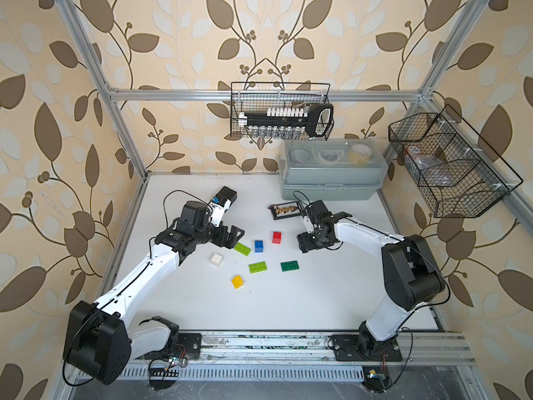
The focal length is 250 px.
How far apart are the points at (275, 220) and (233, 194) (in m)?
0.22
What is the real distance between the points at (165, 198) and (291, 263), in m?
0.53
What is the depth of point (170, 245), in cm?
56.4
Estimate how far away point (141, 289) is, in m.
0.47
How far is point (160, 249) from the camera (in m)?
0.55
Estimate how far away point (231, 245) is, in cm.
71.7
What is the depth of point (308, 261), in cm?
93.2
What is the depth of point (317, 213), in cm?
76.9
